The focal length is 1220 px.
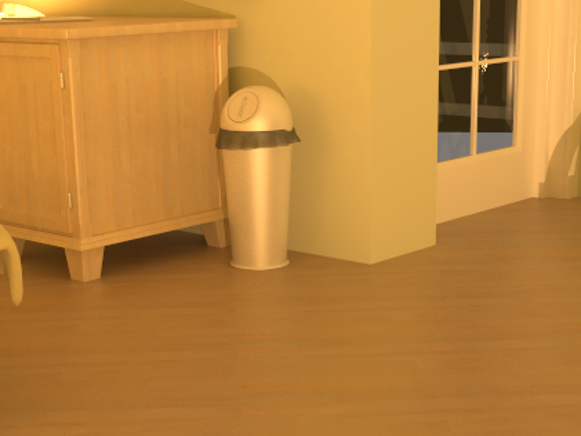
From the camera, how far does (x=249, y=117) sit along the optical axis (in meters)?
3.57

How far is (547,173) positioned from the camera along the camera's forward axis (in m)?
4.73

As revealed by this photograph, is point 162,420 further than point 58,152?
No

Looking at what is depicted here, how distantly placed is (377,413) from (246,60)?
68.9 inches

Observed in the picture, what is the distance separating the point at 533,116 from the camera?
4681 millimetres

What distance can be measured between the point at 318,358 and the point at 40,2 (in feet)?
7.53

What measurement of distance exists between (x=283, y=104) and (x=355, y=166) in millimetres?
288

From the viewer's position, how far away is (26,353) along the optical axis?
2874 mm

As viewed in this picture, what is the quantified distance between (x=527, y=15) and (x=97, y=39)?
1771 millimetres

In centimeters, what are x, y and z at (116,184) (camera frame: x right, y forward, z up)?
(-51, 363, 10)

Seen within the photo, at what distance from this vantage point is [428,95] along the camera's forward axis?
12.6ft

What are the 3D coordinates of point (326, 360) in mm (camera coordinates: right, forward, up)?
(82, 2787, -327)

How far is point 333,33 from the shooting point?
12.0 feet

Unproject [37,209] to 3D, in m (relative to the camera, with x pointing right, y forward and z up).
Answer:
(-0.75, 3.64, 0.03)

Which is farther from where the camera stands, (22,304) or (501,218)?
(501,218)

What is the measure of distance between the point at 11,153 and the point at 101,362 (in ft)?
3.60

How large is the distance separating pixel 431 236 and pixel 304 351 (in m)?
1.18

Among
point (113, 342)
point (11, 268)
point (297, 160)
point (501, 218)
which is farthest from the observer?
point (501, 218)

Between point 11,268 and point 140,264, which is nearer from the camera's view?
point 11,268

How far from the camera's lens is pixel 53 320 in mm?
3152

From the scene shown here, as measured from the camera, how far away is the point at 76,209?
3515mm

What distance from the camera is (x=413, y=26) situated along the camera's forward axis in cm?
373

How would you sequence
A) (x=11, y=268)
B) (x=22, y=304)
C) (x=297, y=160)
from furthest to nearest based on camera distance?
(x=297, y=160)
(x=22, y=304)
(x=11, y=268)
